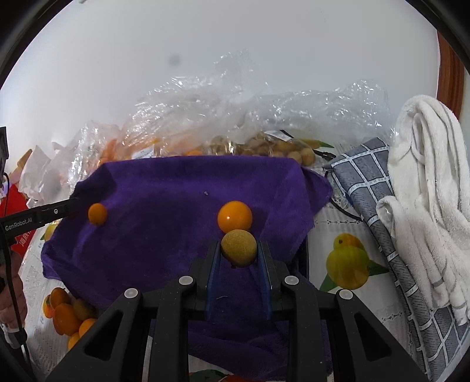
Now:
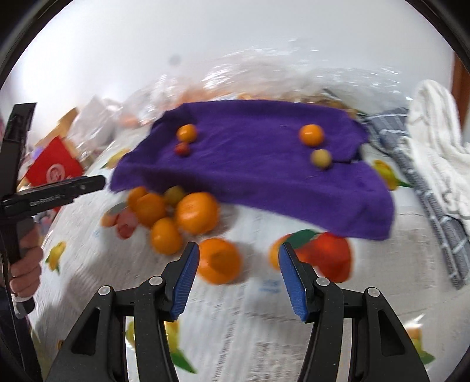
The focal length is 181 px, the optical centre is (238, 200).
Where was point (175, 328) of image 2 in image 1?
out of view
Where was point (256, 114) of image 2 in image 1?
[175, 177]
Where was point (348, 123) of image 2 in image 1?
[296, 187]
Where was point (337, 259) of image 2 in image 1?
out of view
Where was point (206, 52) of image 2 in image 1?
[131, 89]
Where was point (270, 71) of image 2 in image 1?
[197, 109]
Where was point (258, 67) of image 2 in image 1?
[181, 105]
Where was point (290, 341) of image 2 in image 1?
out of view
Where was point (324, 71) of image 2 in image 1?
[264, 101]
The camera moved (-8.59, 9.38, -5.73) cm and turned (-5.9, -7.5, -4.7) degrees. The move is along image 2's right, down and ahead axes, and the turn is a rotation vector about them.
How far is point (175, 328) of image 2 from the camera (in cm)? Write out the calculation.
In image 1: out of view, so can't triangulate
Depth ~ 12.3 cm
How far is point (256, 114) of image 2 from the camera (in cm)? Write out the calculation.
In image 1: (175, 177)
Lens distortion: too large to triangulate
Depth ~ 30.9 cm
